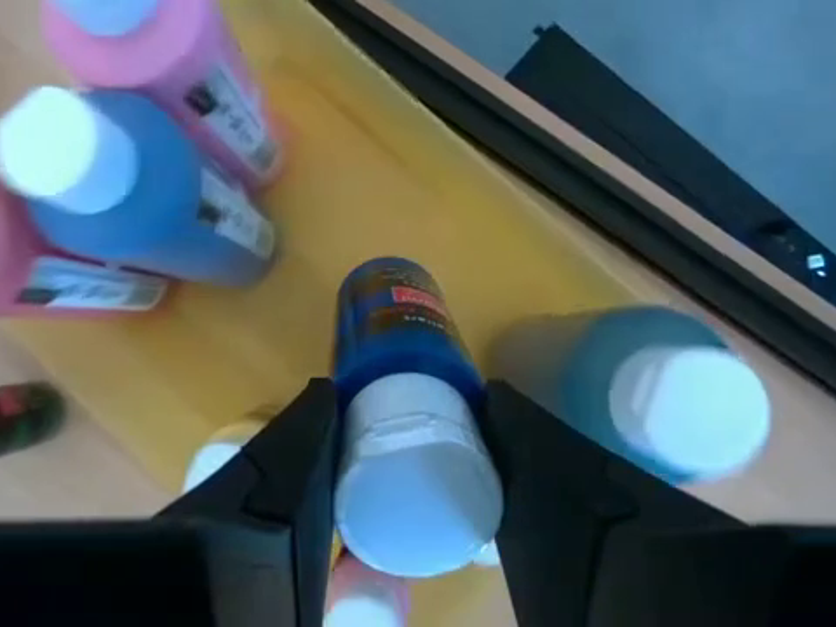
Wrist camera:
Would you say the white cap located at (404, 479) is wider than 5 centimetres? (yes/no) no
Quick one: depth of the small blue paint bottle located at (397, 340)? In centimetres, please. ~10.7 centimetres
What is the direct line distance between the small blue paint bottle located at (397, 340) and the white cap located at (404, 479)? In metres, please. ~0.031 metres
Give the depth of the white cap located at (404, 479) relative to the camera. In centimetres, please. ~8.3 centimetres
